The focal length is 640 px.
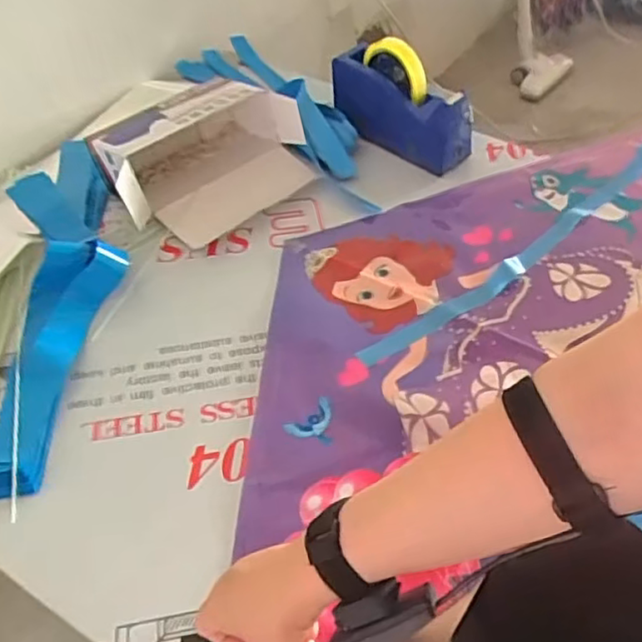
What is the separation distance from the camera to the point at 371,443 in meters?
0.594

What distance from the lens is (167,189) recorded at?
35.03 inches

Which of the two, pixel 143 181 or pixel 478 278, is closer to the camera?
pixel 478 278

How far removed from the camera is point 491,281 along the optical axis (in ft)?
2.347

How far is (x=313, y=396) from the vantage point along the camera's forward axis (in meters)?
0.632

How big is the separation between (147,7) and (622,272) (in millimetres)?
822

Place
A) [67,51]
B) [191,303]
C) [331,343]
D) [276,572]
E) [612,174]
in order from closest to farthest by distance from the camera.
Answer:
[276,572]
[331,343]
[191,303]
[612,174]
[67,51]

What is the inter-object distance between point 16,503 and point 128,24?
0.797 m

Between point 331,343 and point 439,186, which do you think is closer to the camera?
point 331,343

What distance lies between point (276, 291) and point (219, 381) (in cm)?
13.7

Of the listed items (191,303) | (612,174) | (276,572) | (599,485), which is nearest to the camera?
(599,485)

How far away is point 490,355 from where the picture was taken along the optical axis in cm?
64.5

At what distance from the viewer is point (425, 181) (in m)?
0.858

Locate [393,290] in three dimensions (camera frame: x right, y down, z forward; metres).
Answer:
(0.084, -0.033, 0.723)

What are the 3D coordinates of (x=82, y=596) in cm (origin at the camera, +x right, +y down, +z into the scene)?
(-18.9, 22.1, 52.0)

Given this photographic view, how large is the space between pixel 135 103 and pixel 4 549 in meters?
0.679

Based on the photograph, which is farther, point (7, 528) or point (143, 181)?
point (143, 181)

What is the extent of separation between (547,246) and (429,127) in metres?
0.214

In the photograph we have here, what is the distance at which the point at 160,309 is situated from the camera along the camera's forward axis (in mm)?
742

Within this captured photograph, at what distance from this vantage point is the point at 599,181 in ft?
2.691

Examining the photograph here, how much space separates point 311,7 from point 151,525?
1.073m

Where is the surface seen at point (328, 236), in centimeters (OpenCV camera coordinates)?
(1.2, -10.1, 80.0)

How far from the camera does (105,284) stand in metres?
0.734
